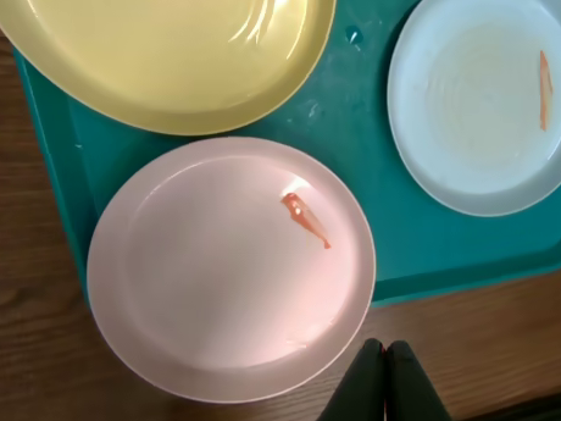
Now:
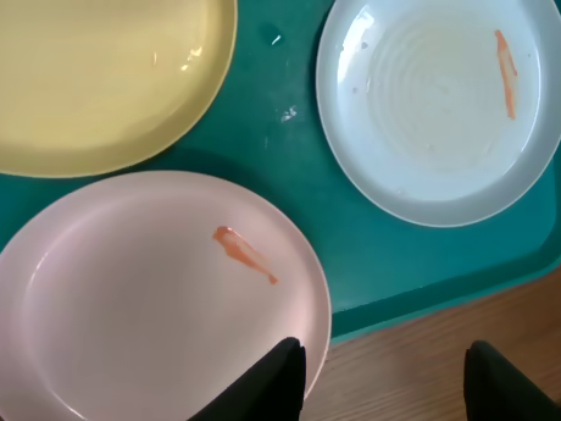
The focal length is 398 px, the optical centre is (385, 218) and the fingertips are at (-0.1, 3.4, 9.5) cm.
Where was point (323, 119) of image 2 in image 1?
[390, 109]
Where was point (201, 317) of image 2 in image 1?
[262, 270]
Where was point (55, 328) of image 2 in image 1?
[143, 267]
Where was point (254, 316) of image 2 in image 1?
[306, 274]
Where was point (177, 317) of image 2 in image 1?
[242, 268]
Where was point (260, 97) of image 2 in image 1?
[335, 86]
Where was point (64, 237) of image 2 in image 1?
[163, 186]
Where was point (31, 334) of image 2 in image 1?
[126, 270]
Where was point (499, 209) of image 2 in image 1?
[524, 206]
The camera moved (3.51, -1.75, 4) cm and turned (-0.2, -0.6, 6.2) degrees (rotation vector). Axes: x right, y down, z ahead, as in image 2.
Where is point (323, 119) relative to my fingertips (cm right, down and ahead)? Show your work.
In image 1: (390, 109)
Lens distortion: small
Without the rotation = (390, 109) rotated by (0.2, 0.6, -6.2) degrees = (382, 107)
Shift in x = 382 - 323 = 59 px
Pixels from centre = 382 - 385 = -3 px
Depth = (focal length * move right - pixels from centre * move ahead) / shift = (398 * 3.51 - (-3) * 4) / 59 = (1396.98 - (-12)) / 59 = 1408.98 / 59 = 23.9 cm
Right of the camera = (x - centre x) * depth / focal length = (323 - 385) * 23.9 / 398 = -3.7 cm
Down from the camera = (y - centre y) * depth / focal length = (119 - 218) * 23.9 / 398 = -5.9 cm
From the fingertips = (right, down, depth) - fingertips = (-3.7, -5.9, 23.9) - (-0.1, 3.4, 9.5) = (-3.6, -9.3, 14.4) cm
Between the fingers? no
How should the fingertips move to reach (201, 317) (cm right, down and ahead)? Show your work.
In image 1: (262, 270)
Lens distortion: small
Without the rotation = (262, 270) rotated by (0.2, 0.6, -6.2) degrees = (273, 281)
Shift in x = 273 - 201 = 72 px
Pixels from centre = 273 - 385 = -112 px
Depth = (focal length * move right - pixels from centre * move ahead) / shift = (398 * 3.51 - (-112) * 4) / 72 = (1396.98 - (-448)) / 72 = 1844.98 / 72 = 25.6 cm
Right of the camera: about -12.0 cm
Down from the camera: about 6.5 cm
From the fingertips = (right, down, depth) - fingertips = (-12.0, 6.5, 25.6) - (-0.1, 3.4, 9.5) = (-11.9, 3.1, 16.1) cm
Between the fingers? no
